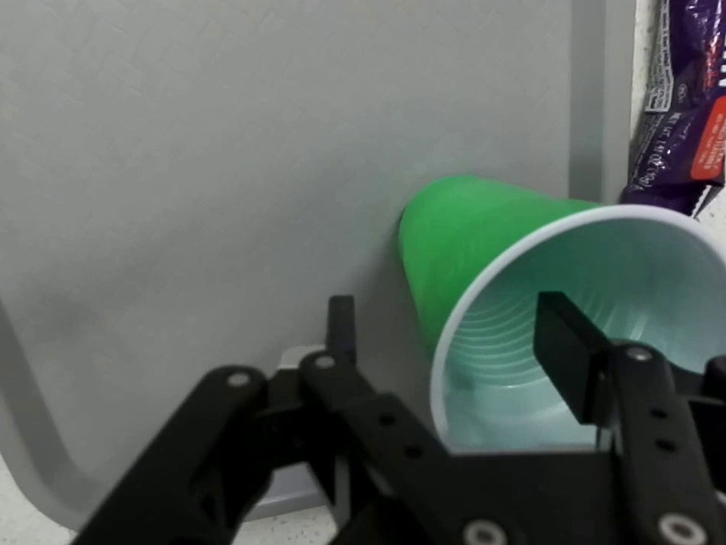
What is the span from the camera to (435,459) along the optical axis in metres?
0.08

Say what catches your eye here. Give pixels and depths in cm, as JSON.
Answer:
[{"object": "green cup", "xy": [463, 230], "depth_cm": 17.4}]

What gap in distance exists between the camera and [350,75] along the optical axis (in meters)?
0.23

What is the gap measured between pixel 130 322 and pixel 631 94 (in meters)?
0.24

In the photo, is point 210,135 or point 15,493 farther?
point 15,493

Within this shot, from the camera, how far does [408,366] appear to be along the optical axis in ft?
0.95

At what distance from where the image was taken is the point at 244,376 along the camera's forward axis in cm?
11.5

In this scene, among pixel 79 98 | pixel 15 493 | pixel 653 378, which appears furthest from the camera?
pixel 15 493

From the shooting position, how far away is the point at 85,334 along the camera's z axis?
25.5 centimetres

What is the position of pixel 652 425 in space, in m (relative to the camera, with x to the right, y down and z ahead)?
(0.047, 0.025, 0.092)

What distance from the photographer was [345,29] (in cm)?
22.2

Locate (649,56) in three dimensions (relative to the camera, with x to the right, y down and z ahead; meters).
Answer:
(0.128, -0.097, 0.249)

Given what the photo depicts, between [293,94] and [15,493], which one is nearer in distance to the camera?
[293,94]

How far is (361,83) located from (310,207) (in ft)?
0.19

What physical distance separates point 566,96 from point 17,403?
0.29m

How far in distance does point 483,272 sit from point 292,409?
0.06m

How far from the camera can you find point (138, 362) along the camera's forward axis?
265mm

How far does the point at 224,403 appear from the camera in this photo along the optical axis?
0.349 feet
